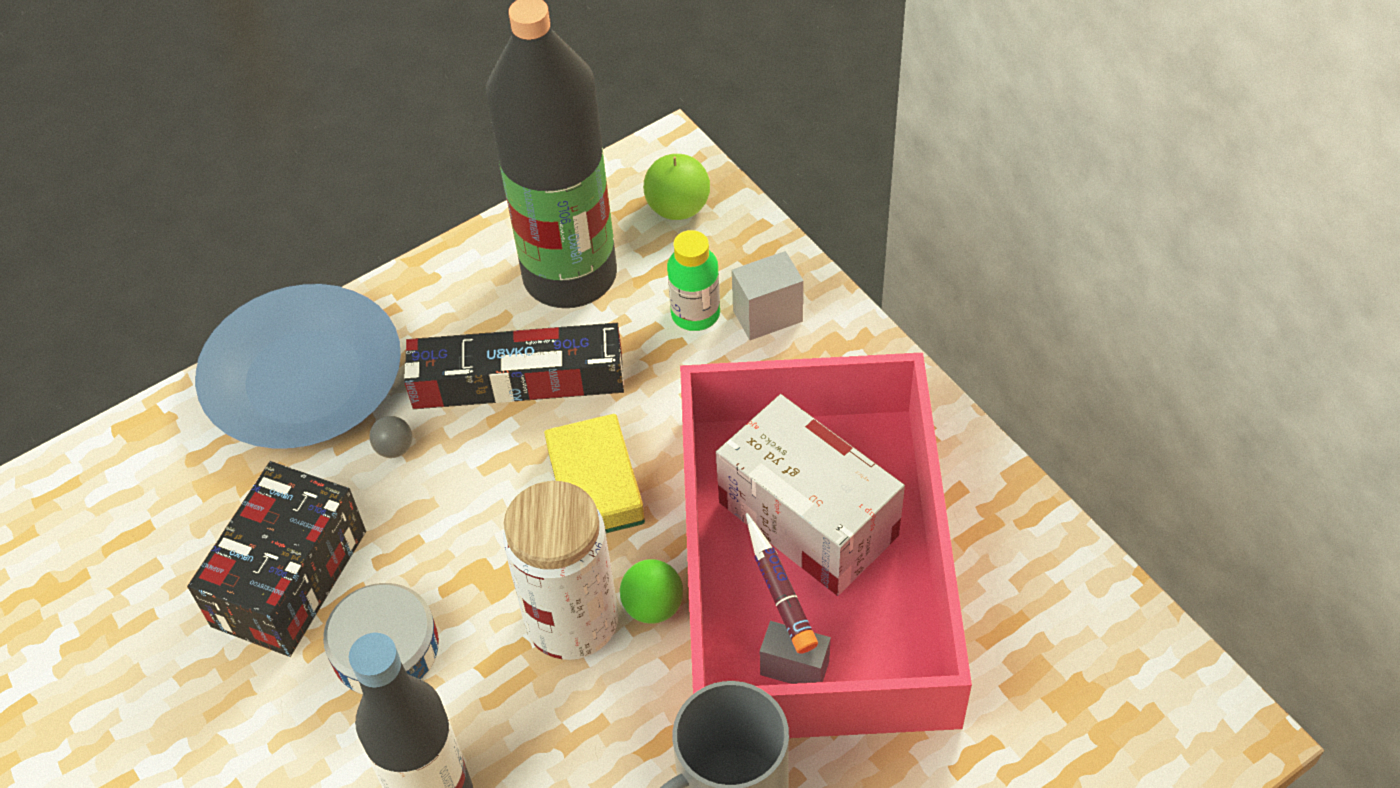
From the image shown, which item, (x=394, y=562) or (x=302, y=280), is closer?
(x=394, y=562)

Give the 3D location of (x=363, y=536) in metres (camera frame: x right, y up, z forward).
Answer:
(-0.277, -0.117, 1.380)

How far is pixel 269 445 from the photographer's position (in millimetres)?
1410

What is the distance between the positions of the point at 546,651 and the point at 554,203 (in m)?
0.37

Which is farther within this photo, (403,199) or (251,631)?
(403,199)

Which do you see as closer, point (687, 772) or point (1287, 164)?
point (687, 772)

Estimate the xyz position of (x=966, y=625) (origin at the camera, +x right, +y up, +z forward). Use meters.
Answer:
(0.209, -0.181, 1.312)

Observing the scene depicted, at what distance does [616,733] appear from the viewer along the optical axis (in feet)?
4.17

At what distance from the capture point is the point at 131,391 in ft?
7.82

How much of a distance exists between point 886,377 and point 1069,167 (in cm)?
41.9

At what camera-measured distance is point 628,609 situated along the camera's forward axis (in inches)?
51.14

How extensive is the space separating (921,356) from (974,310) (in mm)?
638

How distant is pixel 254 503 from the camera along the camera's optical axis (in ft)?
4.34

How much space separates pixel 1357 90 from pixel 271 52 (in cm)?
195.4

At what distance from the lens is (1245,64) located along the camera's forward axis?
1.39m

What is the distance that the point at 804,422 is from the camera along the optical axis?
133.3cm

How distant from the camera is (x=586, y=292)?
1.50 metres
